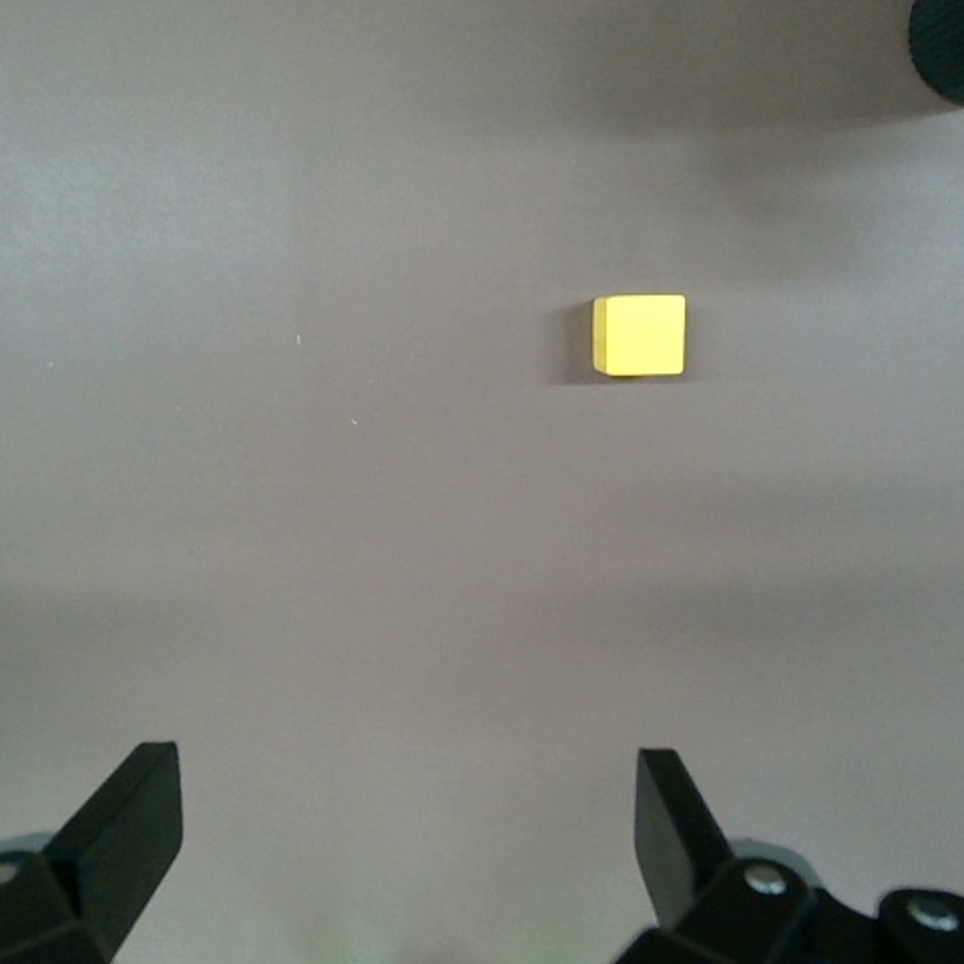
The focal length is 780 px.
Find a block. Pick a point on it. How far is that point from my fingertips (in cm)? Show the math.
Where the fingertips would meet: pixel (415, 768), depth ≈ 16.4 cm
Block: pixel (641, 334), depth ≈ 48.8 cm
Ahead = object depth - fingertip depth = 48.8 - 16.4 = 32.4 cm
Right of the fingertips ≈ 12.0 cm
Down from the fingertips ≈ -15.4 cm
Total distance = √(ahead² + right² + down²) = √(32.4² + 12.0² + (-15.4)²) = 37.8 cm
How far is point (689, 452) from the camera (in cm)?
55.5
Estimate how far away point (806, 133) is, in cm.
50.8
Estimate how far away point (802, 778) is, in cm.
60.9
